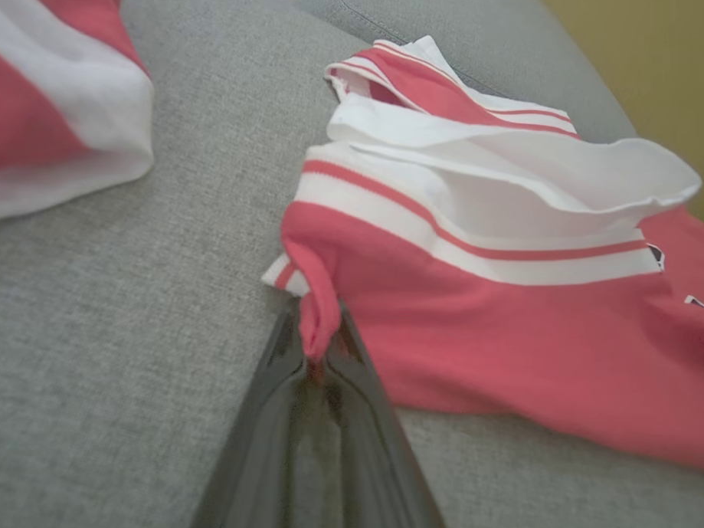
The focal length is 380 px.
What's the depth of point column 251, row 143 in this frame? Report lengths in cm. 13.1 cm
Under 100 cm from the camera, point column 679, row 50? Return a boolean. true
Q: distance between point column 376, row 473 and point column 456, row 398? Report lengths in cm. 5.2 cm
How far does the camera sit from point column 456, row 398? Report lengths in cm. 10.6 cm
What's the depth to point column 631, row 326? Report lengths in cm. 15.8 cm
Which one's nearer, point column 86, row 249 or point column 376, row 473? point column 376, row 473
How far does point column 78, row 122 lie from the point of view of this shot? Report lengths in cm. 7.8 cm
